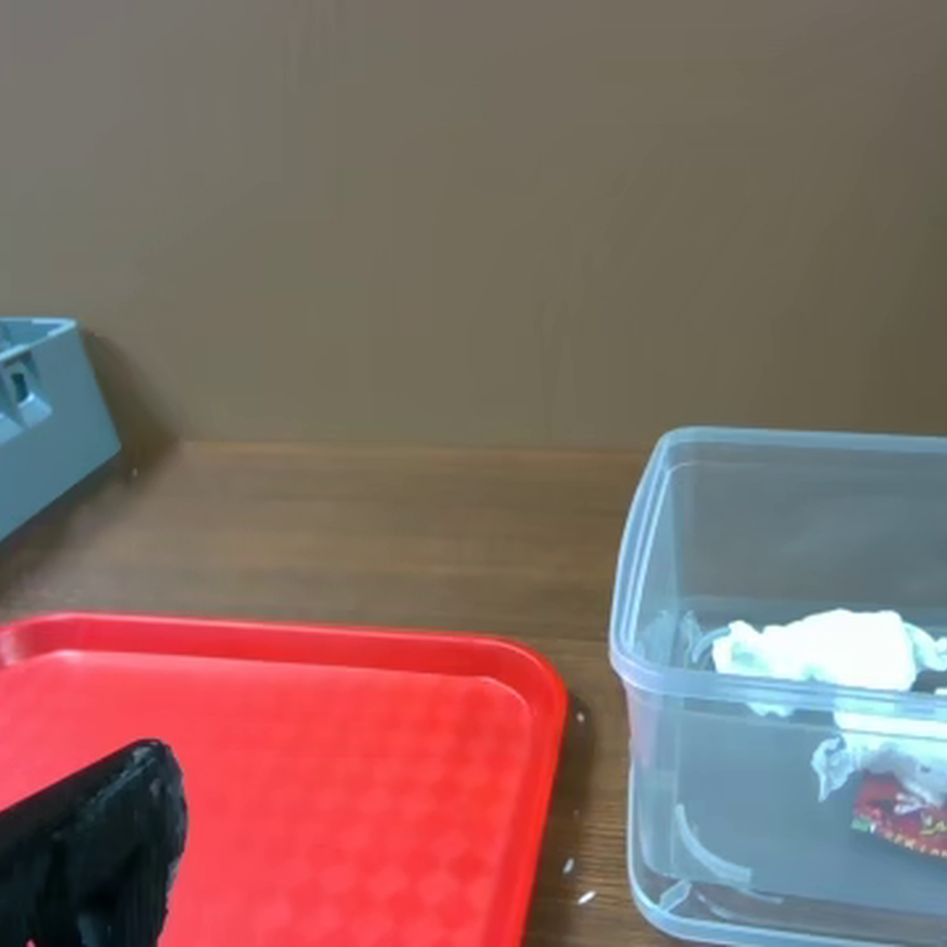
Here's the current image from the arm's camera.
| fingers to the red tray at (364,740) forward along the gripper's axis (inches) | 8.2 |
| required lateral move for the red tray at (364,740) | left |
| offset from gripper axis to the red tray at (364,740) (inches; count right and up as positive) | [-3.9, -7.2] |
